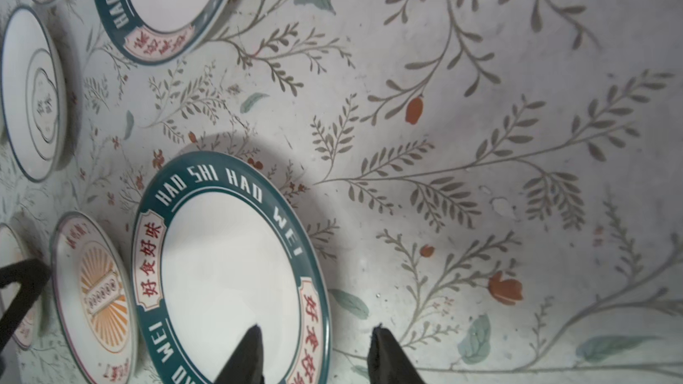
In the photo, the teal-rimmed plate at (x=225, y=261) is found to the left of the gripper.
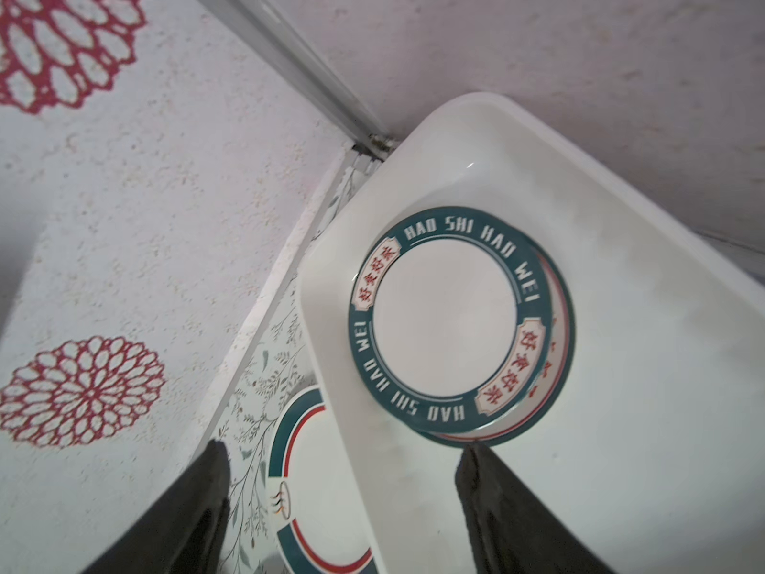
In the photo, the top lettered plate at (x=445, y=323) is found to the right of the gripper.
